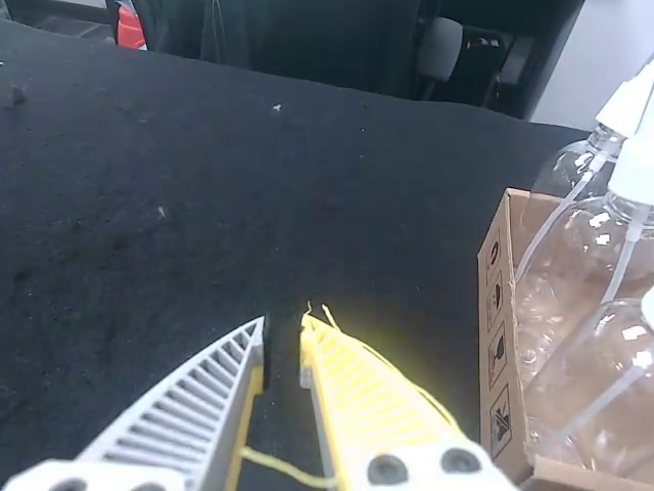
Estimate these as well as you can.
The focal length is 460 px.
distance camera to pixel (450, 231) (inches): 12
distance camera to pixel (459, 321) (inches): 10
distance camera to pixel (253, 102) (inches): 16
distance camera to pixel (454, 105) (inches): 17
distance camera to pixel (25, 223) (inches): 11
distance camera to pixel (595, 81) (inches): 60
